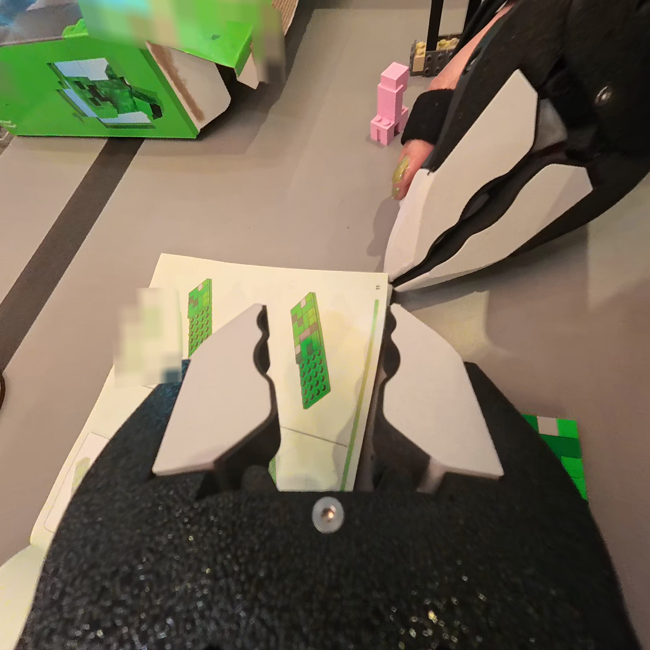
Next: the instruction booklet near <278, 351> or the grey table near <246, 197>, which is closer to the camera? the instruction booklet
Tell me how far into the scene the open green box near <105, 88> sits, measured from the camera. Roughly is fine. 22 cm
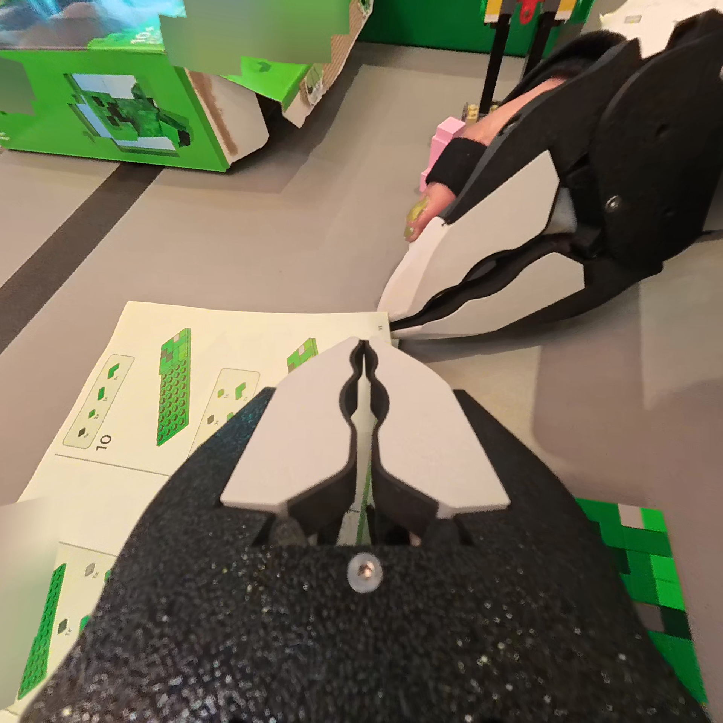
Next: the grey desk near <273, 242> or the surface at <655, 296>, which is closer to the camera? the surface at <655, 296>
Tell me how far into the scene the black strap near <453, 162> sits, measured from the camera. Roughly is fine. 13 cm
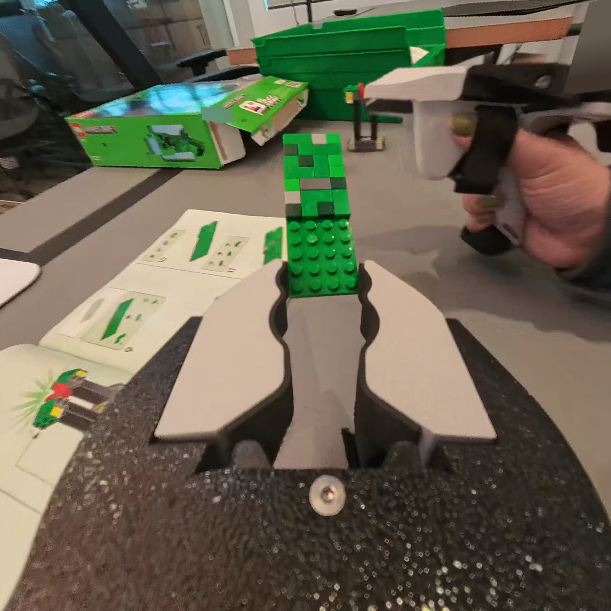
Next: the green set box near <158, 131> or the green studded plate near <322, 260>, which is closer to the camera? the green studded plate
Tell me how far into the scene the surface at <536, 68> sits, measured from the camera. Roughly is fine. 13 cm
